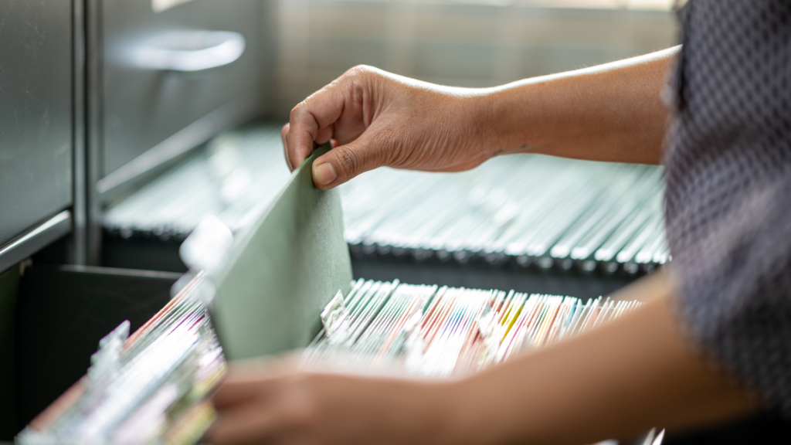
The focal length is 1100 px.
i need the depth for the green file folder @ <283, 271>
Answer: Somewhere near 95.5 cm.
